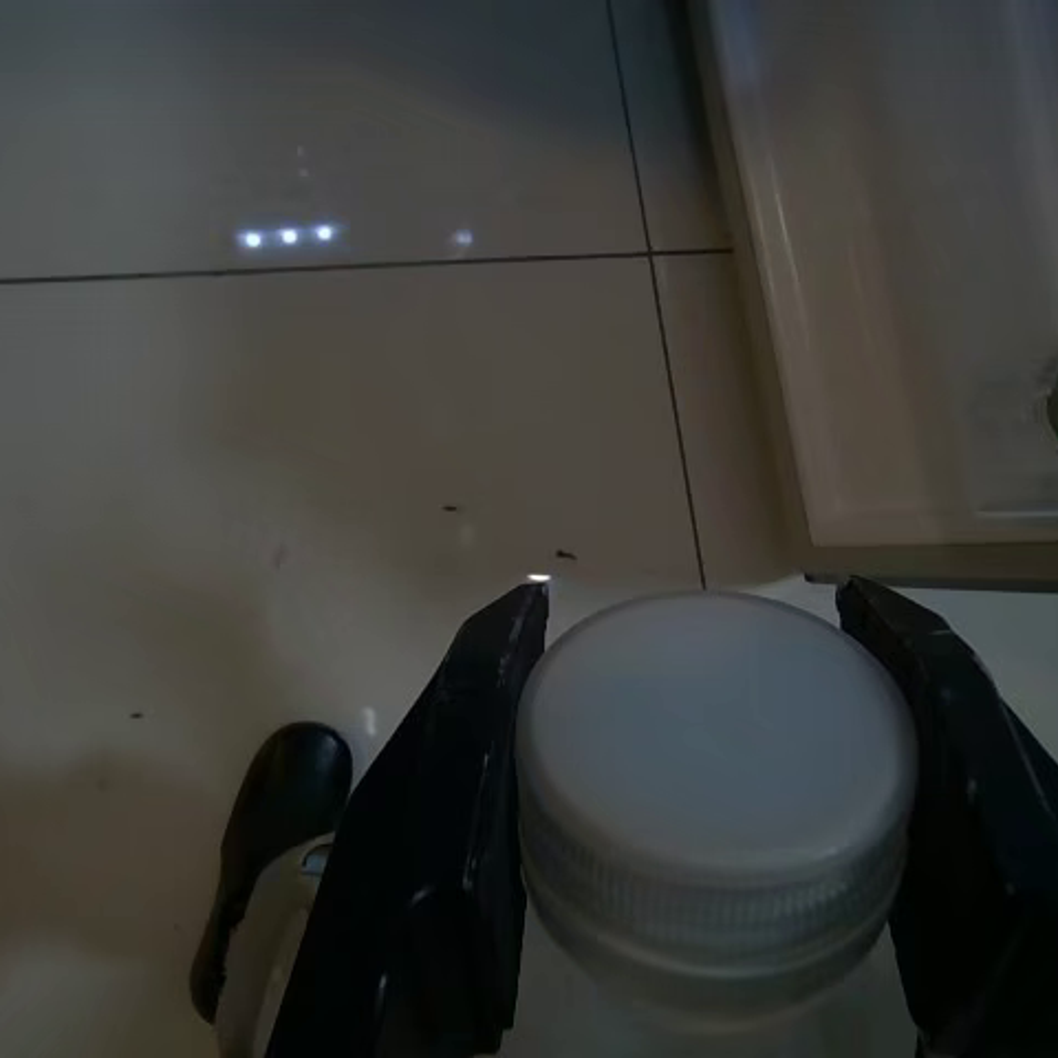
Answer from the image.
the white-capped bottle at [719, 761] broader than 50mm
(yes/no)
No
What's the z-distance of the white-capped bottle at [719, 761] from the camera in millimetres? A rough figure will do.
74
